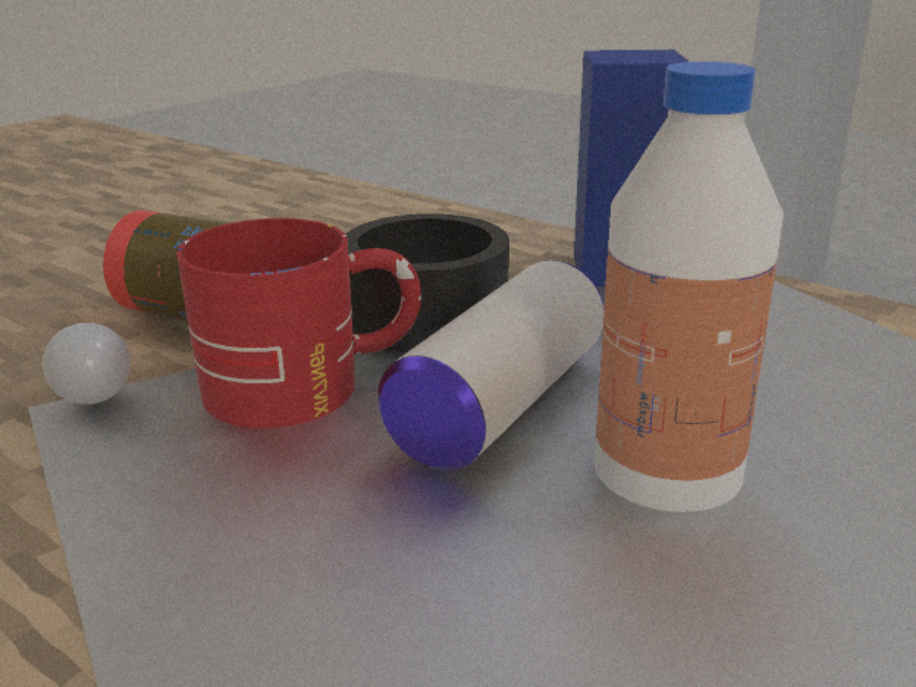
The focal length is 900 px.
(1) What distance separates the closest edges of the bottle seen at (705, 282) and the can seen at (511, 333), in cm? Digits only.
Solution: 3.0
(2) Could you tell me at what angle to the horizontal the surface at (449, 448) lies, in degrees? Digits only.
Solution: 90
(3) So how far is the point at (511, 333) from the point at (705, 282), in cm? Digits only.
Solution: 10.3
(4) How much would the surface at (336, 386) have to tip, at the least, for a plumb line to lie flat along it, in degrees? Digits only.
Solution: 1
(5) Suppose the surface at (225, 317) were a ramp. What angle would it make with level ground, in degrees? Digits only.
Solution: 89
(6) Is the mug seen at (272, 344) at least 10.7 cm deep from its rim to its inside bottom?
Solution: no
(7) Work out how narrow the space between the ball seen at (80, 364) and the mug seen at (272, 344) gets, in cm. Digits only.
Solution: 3.2
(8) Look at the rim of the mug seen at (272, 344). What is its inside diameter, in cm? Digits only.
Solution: 7.4
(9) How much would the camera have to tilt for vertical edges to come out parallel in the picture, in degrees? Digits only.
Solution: 26
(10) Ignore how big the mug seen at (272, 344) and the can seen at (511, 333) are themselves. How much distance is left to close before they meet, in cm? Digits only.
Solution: 2.7
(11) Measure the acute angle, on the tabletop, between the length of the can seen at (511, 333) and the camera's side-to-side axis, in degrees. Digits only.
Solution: 59
